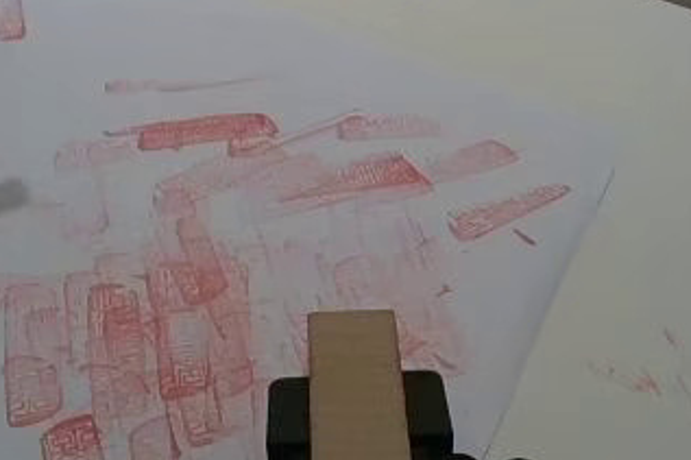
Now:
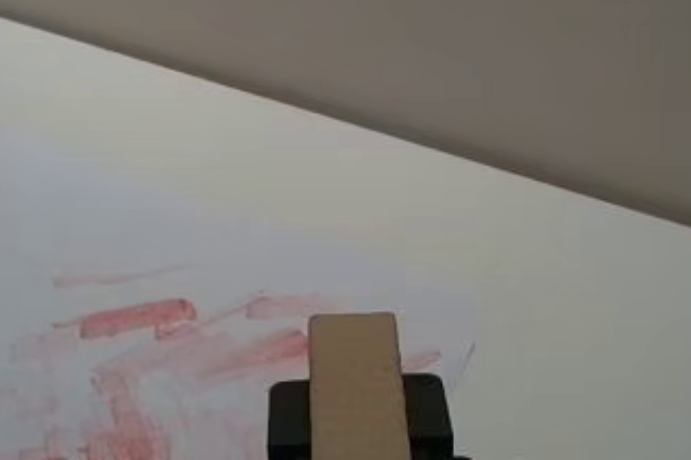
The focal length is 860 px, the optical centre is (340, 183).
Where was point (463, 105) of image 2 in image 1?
out of view
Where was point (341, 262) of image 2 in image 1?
[446, 84]
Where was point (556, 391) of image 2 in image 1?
out of view
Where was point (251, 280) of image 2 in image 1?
[340, 97]
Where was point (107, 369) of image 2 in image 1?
[171, 187]
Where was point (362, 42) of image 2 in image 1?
out of view
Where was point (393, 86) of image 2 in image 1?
out of view
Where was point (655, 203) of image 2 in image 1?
out of view
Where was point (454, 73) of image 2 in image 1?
out of view
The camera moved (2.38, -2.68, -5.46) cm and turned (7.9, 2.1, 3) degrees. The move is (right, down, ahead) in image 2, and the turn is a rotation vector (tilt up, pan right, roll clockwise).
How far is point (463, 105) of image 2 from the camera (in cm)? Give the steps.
Match in image 1: out of view, so can't triangulate
Estimated depth ~ 42.1 cm
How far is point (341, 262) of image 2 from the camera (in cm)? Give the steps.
Match in image 1: (446, 84)
Lens distortion: small
Without the rotation = (446, 84) rotated by (-7.9, -2.1, -3) degrees = (411, 199)
Parallax in x = 411 - 341 = 70 px
Pixels from centre = 411 - 340 = 71 px
Depth = (focal length * move right - pixels from centre * move ahead) / parallax = (860 * 2.38 - 71 * (-5.46)) / 70 = (2046.8 - (-387.66)) / 70 = 2434.46 / 70 = 34.8 cm
